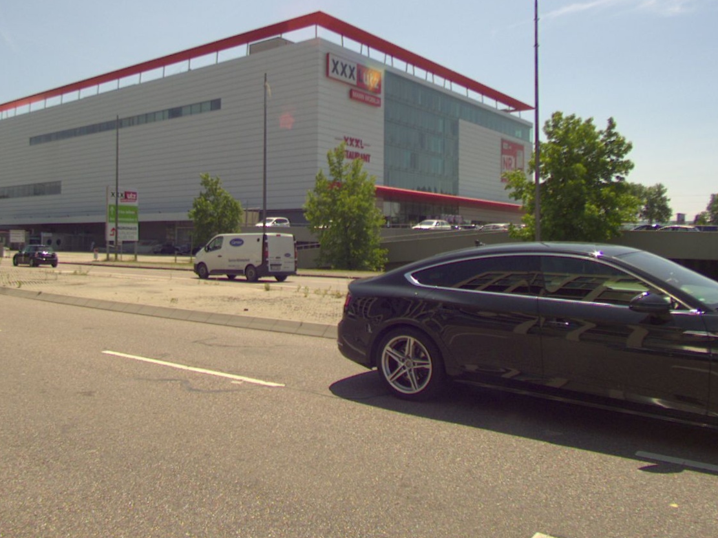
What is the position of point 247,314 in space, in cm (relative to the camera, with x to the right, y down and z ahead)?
(-192, 77, 1094)

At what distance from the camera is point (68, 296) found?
14.3m

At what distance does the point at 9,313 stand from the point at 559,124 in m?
27.3

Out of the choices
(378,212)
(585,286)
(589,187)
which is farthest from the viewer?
(378,212)

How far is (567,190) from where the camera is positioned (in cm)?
3057

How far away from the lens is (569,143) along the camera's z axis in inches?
1238

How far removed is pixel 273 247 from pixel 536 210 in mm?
11202

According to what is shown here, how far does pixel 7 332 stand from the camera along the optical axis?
9460 mm

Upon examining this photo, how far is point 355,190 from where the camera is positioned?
40.8 m

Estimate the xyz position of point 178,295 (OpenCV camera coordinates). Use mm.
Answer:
(-4254, 632, 14844)

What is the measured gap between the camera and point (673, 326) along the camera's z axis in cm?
470

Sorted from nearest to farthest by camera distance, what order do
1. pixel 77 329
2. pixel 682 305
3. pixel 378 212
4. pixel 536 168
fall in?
pixel 682 305, pixel 77 329, pixel 536 168, pixel 378 212

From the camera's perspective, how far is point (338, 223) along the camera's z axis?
135 feet

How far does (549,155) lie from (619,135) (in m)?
3.09

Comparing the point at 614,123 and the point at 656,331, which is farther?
the point at 614,123

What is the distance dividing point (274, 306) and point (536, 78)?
1965cm

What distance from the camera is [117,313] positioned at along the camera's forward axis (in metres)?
12.3

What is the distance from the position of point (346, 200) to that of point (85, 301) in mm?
25731

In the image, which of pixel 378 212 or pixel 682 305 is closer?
pixel 682 305

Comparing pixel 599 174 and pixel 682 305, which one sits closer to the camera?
pixel 682 305

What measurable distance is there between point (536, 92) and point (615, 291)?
23463 millimetres

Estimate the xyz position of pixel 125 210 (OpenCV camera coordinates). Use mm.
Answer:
(-18843, -4537, 49631)

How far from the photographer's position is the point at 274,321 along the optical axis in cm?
1027
